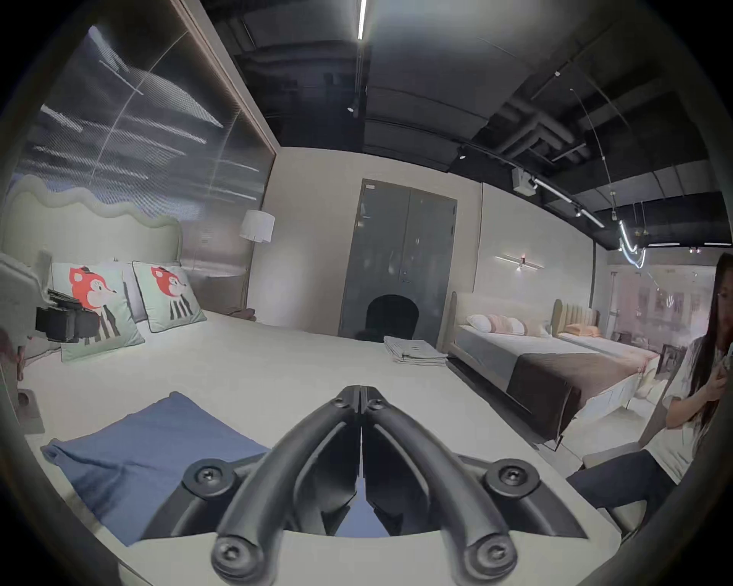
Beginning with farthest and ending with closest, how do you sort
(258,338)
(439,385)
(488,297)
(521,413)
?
1. (488,297)
2. (521,413)
3. (258,338)
4. (439,385)

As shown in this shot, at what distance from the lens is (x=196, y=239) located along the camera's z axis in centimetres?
154.8

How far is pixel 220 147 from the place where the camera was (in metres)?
1.477

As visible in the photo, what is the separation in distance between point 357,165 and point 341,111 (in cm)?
115.2

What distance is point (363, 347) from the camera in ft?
3.926

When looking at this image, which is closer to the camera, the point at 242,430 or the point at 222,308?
the point at 242,430

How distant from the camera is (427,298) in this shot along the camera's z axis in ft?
9.847

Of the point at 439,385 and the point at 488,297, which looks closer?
the point at 439,385

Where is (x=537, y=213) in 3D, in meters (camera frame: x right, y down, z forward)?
(3.143, -1.494, 3.004)

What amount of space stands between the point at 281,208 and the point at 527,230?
4.024 meters

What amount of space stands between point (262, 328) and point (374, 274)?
193.5 cm

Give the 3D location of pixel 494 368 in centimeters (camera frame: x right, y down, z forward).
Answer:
(122.6, 71.7, 177.8)

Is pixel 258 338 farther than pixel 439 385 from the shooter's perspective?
Yes

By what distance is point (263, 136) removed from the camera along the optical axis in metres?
2.168

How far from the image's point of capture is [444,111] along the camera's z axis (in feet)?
5.401

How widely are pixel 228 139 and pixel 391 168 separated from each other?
2212mm

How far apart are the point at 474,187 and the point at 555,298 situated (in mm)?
2591

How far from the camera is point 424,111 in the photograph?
1725mm

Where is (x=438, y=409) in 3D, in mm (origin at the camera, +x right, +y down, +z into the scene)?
(237, 380, 627)

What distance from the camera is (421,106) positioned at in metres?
1.651

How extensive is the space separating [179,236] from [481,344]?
9.916 ft

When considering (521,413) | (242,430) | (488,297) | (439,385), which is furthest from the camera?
(488,297)

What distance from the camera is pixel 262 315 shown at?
283.2 cm
